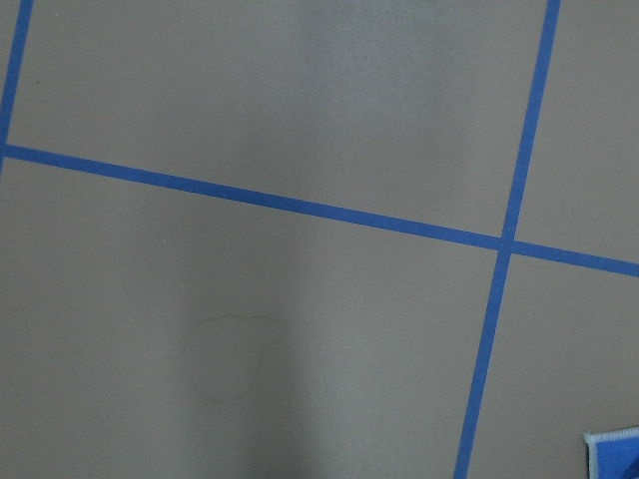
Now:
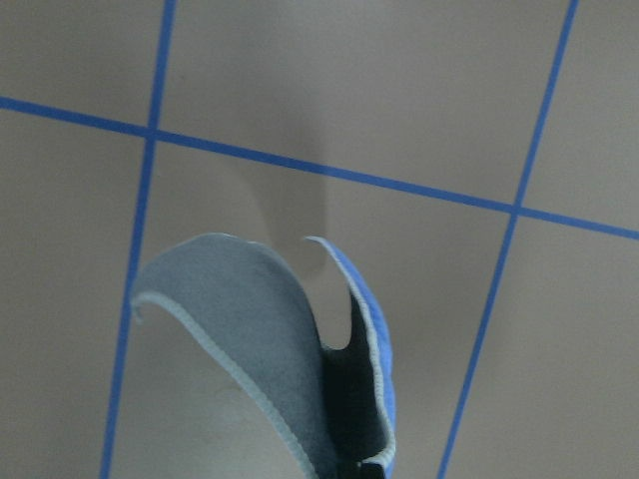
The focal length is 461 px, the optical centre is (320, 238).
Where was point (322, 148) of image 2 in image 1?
[212, 160]
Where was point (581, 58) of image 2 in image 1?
[588, 22]
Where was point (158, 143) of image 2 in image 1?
[6, 160]
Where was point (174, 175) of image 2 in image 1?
[24, 199]
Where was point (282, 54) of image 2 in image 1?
[156, 45]
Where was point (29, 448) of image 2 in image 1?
out of view
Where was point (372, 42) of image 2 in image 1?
[274, 23]
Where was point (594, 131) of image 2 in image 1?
[627, 124]
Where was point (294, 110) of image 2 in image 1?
[173, 113]
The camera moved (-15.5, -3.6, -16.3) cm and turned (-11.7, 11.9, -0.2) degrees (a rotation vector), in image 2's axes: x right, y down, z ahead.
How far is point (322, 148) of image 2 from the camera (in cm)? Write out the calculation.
Match in image 1: (212, 160)
Lens distortion: small
With the camera's turn undone = (212, 160) rotated by (11.7, -11.9, 0.2) degrees = (94, 47)
Parallax in x = 94 - 322 = -228 px
Pixels from centre = 94 - 320 = -226 px
Depth = (focal length · move right - pixels from centre · move ahead) / parallax = (461 · (-15.5) - (-226) · (-16.3)) / (-228) = (-7145.5 - 3683.8) / (-228) = -10829.3 / (-228) = 47.5 cm
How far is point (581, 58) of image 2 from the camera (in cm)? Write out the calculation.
Match in image 1: (588, 22)
Lens distortion: small
With the camera's turn undone = (588, 22) rotated by (11.7, -11.9, 0.2) degrees = (496, -77)
Parallax in y = -77 - 58 = -135 px
Pixels from centre = -77 - 238 = -315 px
Depth = (focal length · move down - pixels from centre · move ahead) / parallax = (461 · (-3.6) - (-315) · (-16.3)) / (-135) = (-1659.6 - 5134.5) / (-135) = -6794.1 / (-135) = 50.3 cm
